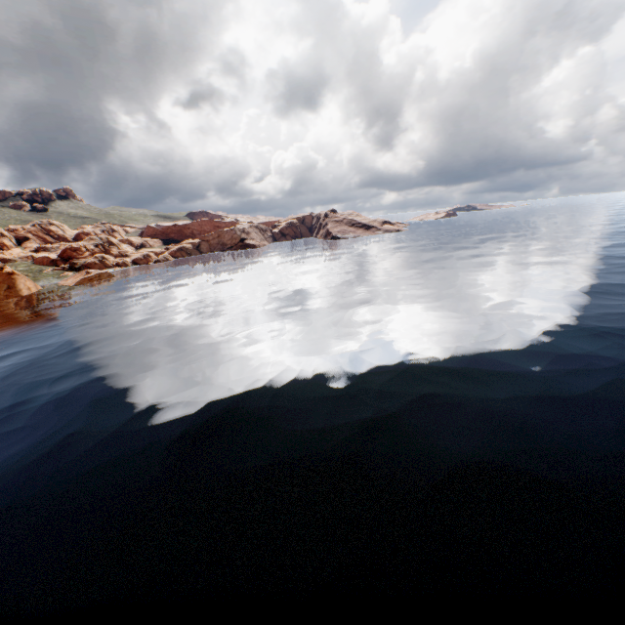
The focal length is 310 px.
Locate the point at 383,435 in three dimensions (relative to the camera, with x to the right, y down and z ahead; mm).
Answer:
(2816, 4875, 12430)

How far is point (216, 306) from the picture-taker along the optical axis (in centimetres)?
3538

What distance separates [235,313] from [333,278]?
1668 centimetres

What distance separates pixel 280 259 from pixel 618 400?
6355cm

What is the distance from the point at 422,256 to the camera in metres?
54.2

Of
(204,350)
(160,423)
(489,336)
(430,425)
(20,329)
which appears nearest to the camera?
(430,425)

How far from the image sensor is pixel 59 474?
12.2 meters

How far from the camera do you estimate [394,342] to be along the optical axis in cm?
2075

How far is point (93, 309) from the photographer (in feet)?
133

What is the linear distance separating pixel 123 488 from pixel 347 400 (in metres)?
9.45

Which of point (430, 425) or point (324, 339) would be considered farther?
point (324, 339)

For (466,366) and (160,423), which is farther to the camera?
(466,366)

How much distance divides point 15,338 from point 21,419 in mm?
20956

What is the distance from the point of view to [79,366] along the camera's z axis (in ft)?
73.3

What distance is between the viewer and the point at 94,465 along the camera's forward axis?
12.5 m

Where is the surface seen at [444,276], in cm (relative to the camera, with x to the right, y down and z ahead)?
(1592, -429, 3759)

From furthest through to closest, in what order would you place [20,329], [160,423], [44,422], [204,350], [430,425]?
[20,329] → [204,350] → [44,422] → [160,423] → [430,425]

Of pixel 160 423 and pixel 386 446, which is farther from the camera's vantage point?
pixel 160 423

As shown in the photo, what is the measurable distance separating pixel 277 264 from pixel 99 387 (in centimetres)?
4742

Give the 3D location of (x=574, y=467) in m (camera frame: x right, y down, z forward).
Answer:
(8.43, 4.98, 10.05)

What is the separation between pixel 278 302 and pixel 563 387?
25.4 meters

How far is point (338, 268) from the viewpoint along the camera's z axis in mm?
51594

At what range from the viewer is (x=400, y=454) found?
1135 centimetres
